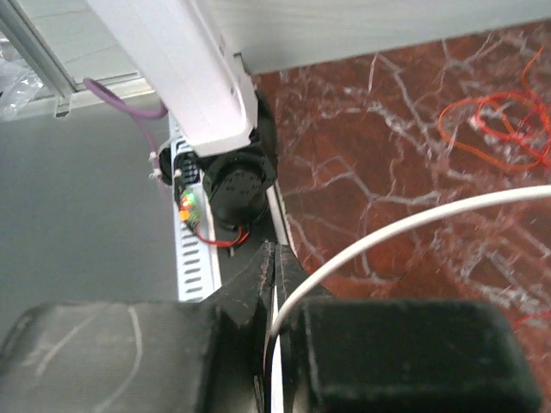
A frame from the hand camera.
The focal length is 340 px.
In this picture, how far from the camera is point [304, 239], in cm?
39.1 centimetres

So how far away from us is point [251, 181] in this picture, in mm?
297 millimetres

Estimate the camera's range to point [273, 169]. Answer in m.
0.294 metres

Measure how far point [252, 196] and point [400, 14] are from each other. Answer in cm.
46.9 centimetres

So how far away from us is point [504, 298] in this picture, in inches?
13.4 inches

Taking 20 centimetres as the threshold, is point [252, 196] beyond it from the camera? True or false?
true

